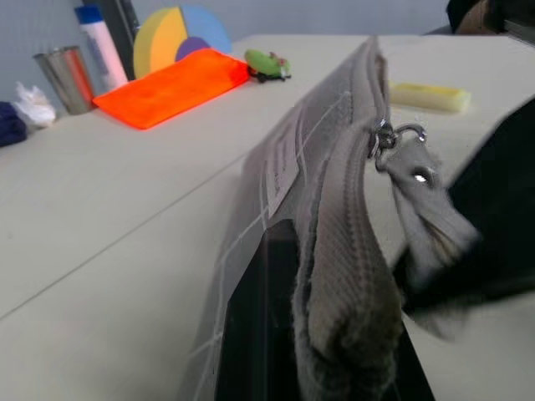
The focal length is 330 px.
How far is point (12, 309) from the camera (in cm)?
19.0
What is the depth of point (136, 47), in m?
0.54
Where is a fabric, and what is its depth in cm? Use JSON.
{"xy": [151, 99], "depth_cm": 43.5}
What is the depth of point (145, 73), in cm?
53.1
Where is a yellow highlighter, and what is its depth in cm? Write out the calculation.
Pixel: (437, 98)
Edge pixels: (428, 108), (431, 86)
Apparent size = sqrt((431 - 428)**2 + (108 - 86)**2) = 22 px
True size ~ 2.3 cm
Depth = focal length * true size / apparent size = 330 * 2.3 / 22 = 34.5 cm
